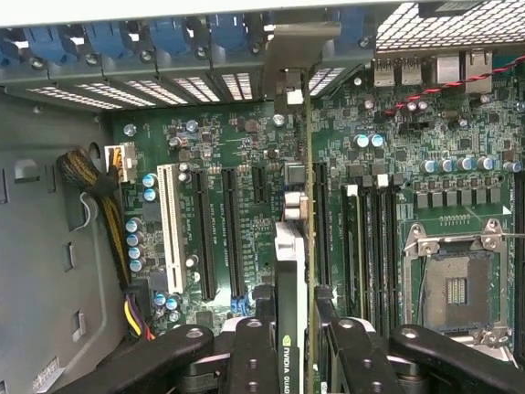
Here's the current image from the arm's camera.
**Question:** Were the silvery metal bracket swapped with the empty processor socket, would the silvery metal bracket move toward the left side of the frame?
**Answer:** No.

**Question:** If depth is the z coordinate along the optical axis, pointing away from the lens, is the depth of the empty processor socket lower than that of the silvery metal bracket?
**Answer:** No.

**Question:** With pixel x increasing to the right, is the empty processor socket's x-coordinate minus the image centre's x positive or negative?
**Answer:** Positive.

**Question:** Ranking the objects by how close they appear to the image's bottom edge, closest first, does the silvery metal bracket rank above the empty processor socket?
**Answer:** No.

